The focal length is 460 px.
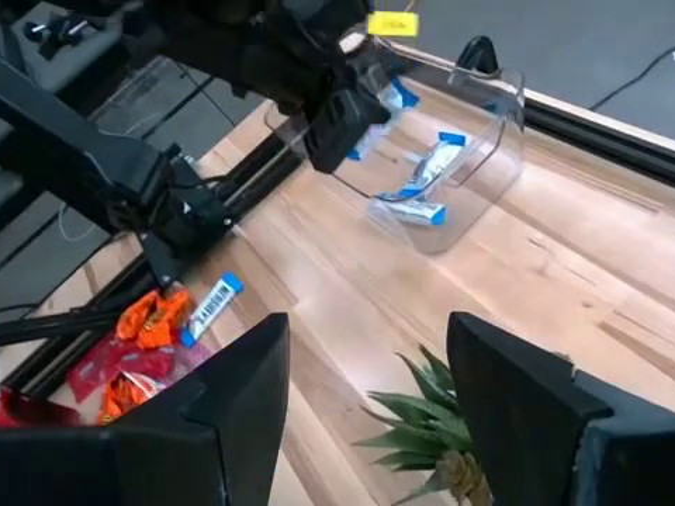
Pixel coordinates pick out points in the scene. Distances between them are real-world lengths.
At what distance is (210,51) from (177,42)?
21mm

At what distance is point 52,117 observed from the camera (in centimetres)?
44.6

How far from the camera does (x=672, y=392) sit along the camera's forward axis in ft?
1.043

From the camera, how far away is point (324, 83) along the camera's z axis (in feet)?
1.150

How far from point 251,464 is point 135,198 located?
47.3 centimetres

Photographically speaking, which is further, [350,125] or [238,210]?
[238,210]

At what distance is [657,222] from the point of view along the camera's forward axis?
381 mm

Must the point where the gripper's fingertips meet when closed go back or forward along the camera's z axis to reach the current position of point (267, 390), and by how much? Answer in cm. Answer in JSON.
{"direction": "back", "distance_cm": 2.9}

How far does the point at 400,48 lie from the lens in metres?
0.630

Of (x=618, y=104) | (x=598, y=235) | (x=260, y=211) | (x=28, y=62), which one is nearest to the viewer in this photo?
(x=598, y=235)

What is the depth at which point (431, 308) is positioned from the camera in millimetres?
429

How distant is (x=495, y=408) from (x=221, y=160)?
0.675m

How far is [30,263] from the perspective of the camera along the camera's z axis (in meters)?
2.575

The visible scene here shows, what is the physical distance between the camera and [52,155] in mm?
466

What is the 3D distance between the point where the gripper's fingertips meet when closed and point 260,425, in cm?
4.1

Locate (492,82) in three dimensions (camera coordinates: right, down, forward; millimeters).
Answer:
(172, -190, 506)

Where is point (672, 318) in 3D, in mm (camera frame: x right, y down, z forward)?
(251, 49, 341)

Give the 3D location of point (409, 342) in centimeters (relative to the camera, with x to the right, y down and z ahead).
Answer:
(6.6, 8.2, 42.1)

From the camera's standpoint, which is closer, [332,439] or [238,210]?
[332,439]

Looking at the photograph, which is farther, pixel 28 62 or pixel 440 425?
pixel 28 62

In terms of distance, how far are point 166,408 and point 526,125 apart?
0.509 m

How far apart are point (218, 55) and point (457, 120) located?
0.319 meters

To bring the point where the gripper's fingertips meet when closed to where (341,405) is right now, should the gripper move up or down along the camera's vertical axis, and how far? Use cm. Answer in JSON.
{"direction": "down", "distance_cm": 12.0}

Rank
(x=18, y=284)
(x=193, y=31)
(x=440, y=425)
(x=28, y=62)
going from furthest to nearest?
(x=18, y=284) → (x=28, y=62) → (x=193, y=31) → (x=440, y=425)

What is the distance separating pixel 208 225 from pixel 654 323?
0.483 meters

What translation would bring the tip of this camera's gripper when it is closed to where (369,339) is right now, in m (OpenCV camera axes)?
(0.021, 0.064, 0.330)

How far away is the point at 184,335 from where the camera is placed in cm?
53.9
